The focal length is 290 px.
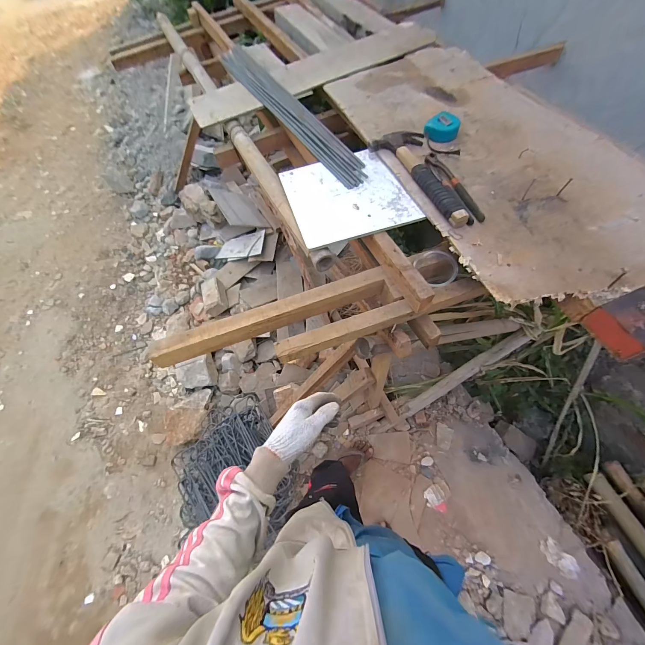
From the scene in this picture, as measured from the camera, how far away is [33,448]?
142.9cm

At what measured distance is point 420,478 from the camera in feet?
4.187

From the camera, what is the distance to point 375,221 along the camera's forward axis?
65.0cm

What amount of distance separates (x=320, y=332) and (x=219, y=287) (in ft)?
3.993

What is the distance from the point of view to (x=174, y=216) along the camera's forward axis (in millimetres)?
2055

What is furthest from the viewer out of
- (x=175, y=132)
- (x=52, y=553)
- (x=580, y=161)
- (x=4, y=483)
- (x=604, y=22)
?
(x=175, y=132)

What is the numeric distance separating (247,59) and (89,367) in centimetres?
170.7

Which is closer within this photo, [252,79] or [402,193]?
[402,193]

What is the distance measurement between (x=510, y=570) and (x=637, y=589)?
0.524 m

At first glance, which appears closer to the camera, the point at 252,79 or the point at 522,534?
the point at 252,79

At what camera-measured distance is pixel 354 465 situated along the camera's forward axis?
4.036 feet

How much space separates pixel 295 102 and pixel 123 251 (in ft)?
5.691

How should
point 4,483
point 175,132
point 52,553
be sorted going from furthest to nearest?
1. point 175,132
2. point 4,483
3. point 52,553

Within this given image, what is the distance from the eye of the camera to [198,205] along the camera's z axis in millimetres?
1945

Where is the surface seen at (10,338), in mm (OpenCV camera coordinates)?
(-1931, 102, 1815)

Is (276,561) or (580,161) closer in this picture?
(276,561)

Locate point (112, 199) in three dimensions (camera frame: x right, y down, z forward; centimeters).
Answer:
(-163.5, -95.8, 228.3)

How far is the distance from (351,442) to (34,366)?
72.55 inches

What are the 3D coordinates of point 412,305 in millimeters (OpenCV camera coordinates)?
(185, -36, 605)

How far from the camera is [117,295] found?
188.4 centimetres

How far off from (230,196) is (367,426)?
1.654m

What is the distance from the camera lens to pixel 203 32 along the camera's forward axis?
148.6 cm

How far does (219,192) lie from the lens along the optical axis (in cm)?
196.0
